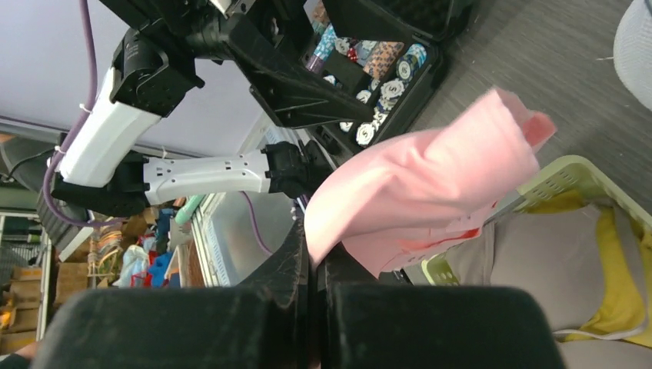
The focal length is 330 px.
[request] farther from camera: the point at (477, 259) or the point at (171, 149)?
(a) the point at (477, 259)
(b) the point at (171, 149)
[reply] (b)
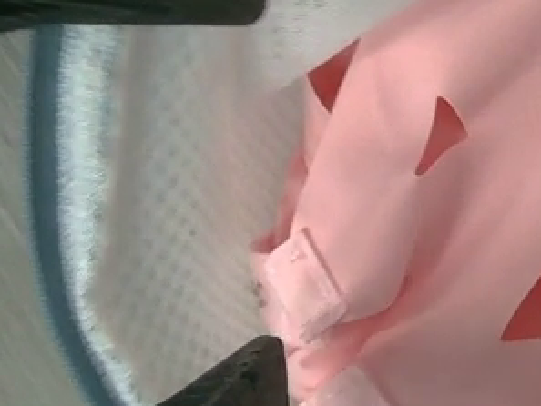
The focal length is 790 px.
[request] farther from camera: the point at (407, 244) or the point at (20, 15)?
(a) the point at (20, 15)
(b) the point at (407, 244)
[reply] (b)
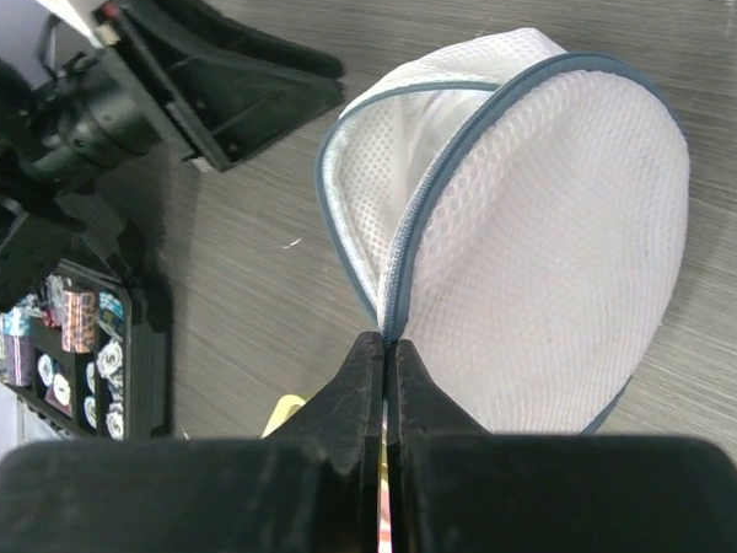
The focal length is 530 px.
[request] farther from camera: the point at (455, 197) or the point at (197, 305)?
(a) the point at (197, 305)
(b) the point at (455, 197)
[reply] (a)
